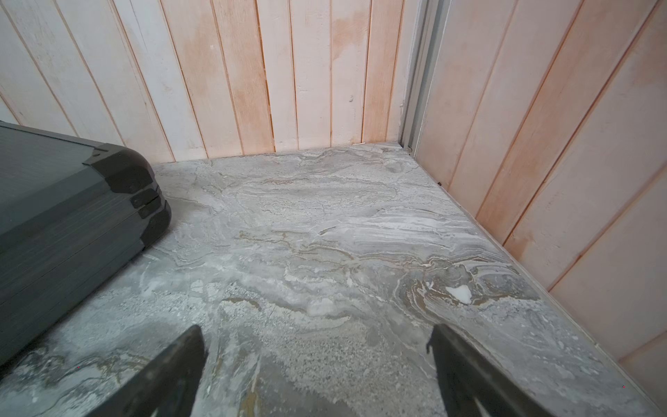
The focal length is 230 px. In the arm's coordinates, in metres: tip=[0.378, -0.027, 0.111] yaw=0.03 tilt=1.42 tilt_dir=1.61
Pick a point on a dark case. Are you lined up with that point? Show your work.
Dark case: at (84, 207)
Where the gripper would land if lowered straight down: below the image
Error right in the image ≈ -0.205 m
Error up in the image ≈ 0.113 m
Image right, in the arm's axes = (cos(yaw), sin(yaw)) = (cos(0.03), sin(0.03)) = (1.000, 0.030)
Image up, in the arm's axes = (-sin(yaw), cos(yaw)) = (-0.030, 1.000)
Move = error right × image right + error up × image up = -0.205 × (1.000, 0.030) + 0.113 × (-0.030, 1.000) = (-0.208, 0.107) m
New position = tip + move = (0.378, -0.027) + (-0.208, 0.107) = (0.170, 0.080) m
Length of the move = √((-0.208)² + 0.107²) = 0.234 m
Lined up (within 0.02 m)? 0.234 ≥ 0.02, so no
